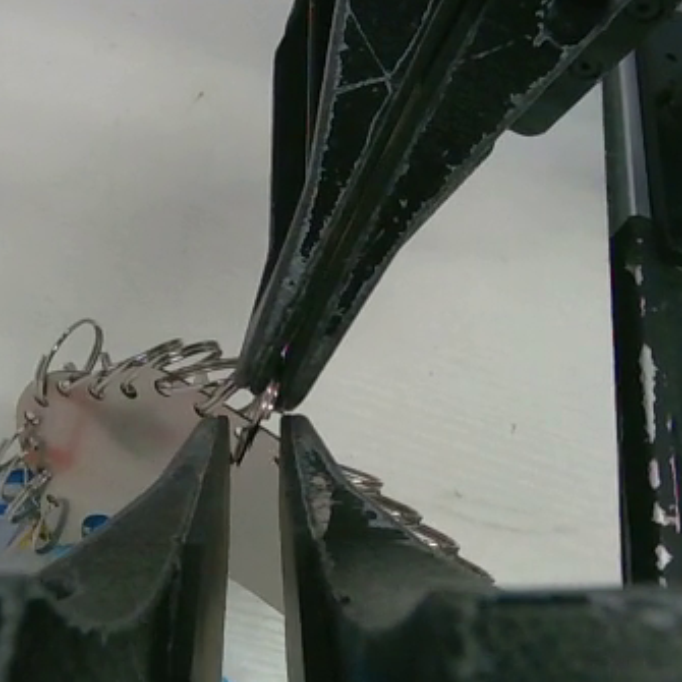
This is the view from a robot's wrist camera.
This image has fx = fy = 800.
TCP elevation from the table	127 mm
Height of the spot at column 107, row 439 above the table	90 mm
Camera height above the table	261 mm
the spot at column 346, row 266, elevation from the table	161 mm
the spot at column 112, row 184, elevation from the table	0 mm
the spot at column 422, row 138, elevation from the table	181 mm
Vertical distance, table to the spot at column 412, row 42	192 mm
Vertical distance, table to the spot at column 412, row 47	191 mm
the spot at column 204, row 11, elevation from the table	0 mm
